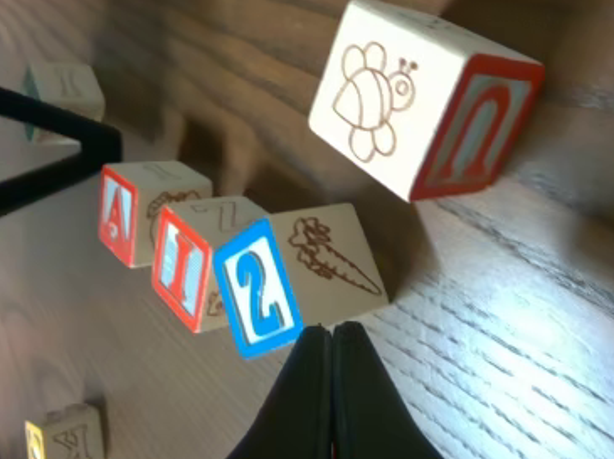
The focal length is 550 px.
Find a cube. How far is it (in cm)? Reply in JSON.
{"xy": [298, 276], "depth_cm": 12.5}
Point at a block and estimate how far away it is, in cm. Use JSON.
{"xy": [424, 98], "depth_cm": 9.3}
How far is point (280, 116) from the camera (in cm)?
16.8
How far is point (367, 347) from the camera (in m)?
0.082
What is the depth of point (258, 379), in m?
0.185
